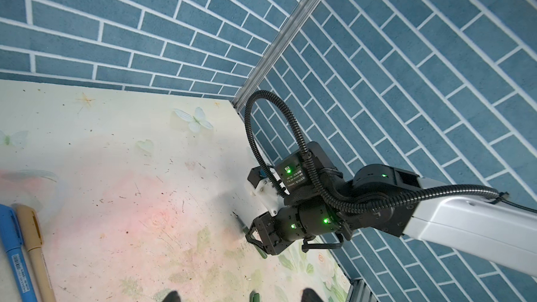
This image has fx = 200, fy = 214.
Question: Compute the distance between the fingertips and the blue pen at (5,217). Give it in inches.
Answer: Something like 12.8 inches.

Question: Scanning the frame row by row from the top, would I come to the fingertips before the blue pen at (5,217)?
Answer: No.

